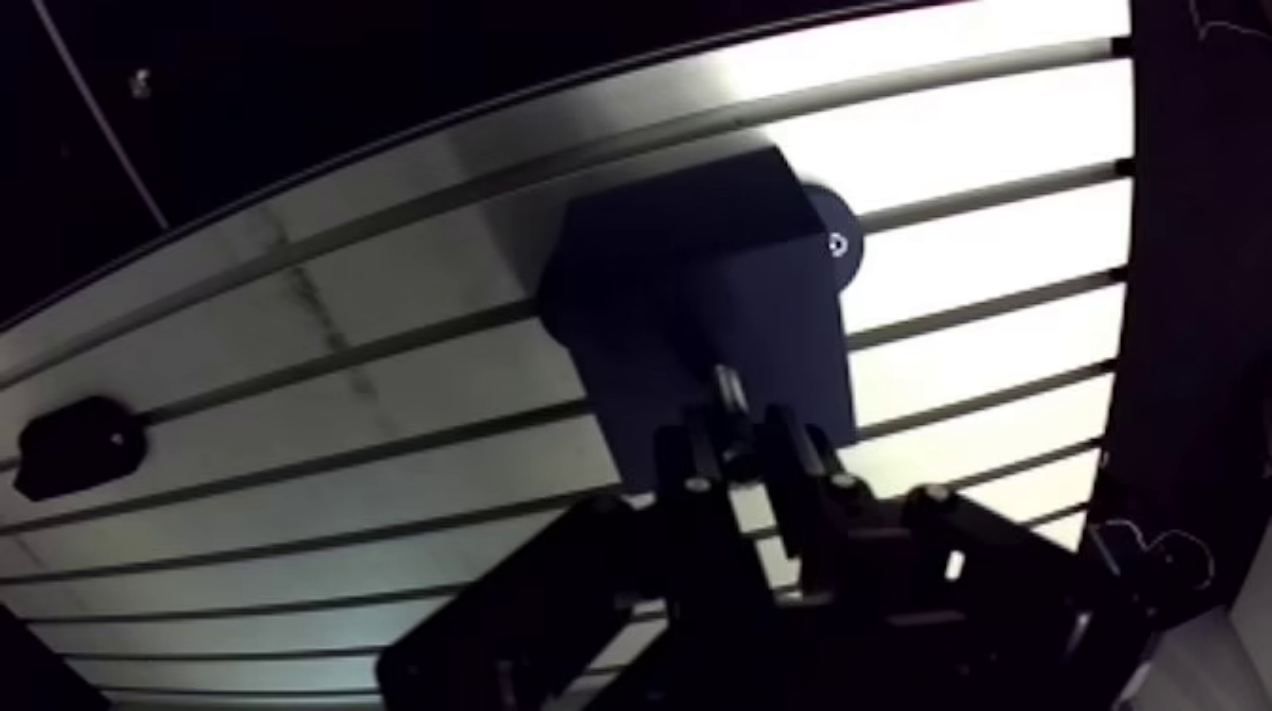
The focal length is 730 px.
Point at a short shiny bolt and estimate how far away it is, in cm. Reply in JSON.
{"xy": [724, 392], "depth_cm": 18.8}
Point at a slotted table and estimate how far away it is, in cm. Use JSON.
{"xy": [379, 303], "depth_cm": 26.9}
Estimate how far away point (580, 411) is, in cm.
30.2
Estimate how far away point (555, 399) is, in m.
0.295
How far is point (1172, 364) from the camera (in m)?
1.458
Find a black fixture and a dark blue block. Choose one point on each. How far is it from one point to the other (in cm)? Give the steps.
Black fixture: pixel (76, 450), depth ~ 30.1 cm
Dark blue block: pixel (691, 284), depth ~ 18.5 cm
Offset across the image ~ 30.5 cm
Depth offset = 30.1 - 18.5 = 11.6 cm
Distance = sqrt(offset across the image**2 + depth offset**2) = sqrt(30.5**2 + 11.6**2) = 32.6 cm
